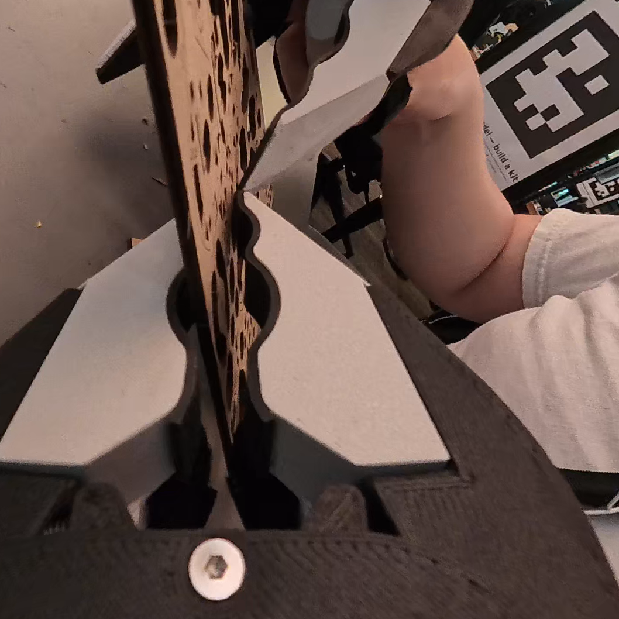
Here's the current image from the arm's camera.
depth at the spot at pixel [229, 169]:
11.9 centimeters
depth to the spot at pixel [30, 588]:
4.9 centimeters
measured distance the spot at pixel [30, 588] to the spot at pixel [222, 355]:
6.6 centimeters
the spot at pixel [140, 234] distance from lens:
17.4 centimeters
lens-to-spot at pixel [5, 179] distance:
13.2 centimeters
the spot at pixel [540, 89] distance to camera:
68.2 centimeters
